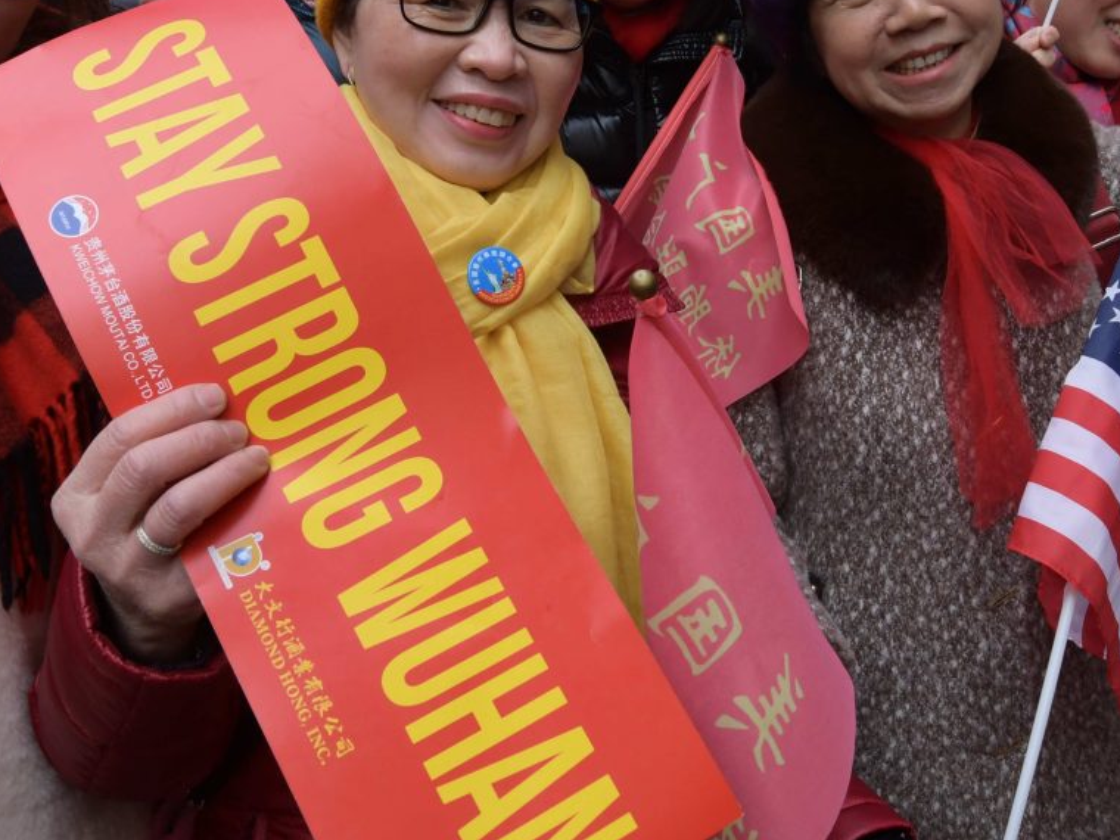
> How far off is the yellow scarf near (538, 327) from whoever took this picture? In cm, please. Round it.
The depth is 84 centimeters.
